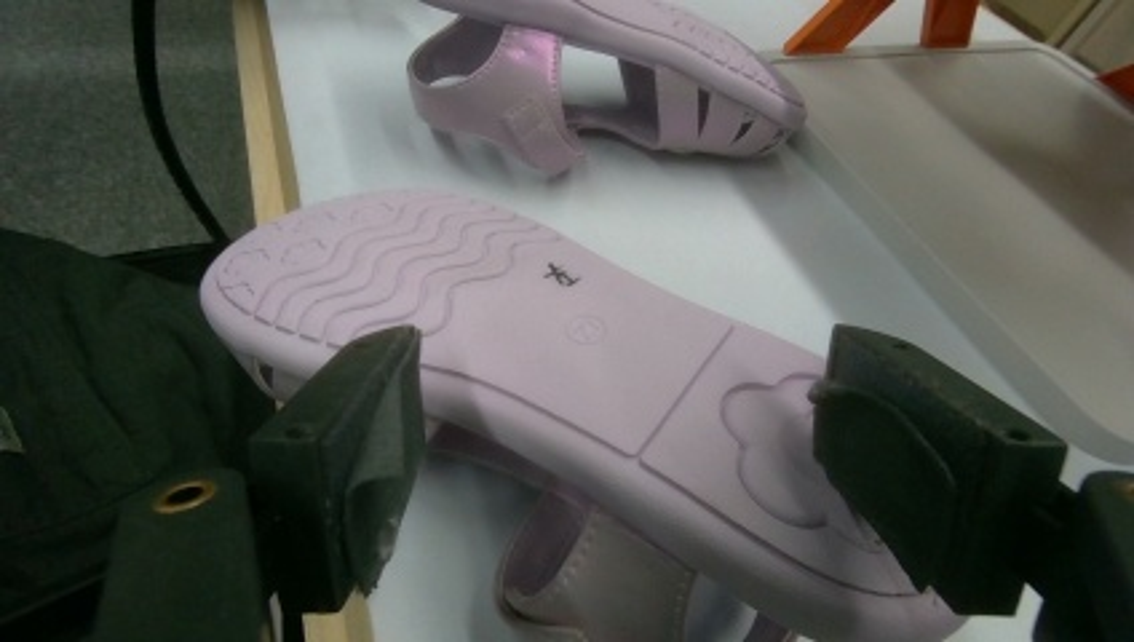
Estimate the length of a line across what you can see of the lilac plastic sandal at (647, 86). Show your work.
True size ≈ 15.3 cm
Endpoints: (410, 86), (792, 86)
Size in pixels = 792 - 410 = 382 px
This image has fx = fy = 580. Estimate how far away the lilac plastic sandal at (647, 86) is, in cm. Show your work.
Depth = focal length × true size / size in pixels = 580 × 15.3 / 382 = 23.2 cm
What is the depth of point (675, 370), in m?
0.111
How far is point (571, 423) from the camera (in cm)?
9.6
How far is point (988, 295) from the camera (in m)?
0.227
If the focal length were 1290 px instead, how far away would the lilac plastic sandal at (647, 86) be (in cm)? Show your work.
Depth = focal length × true size / size in pixels = 1290 × 15.3 / 382 = 51.7 cm
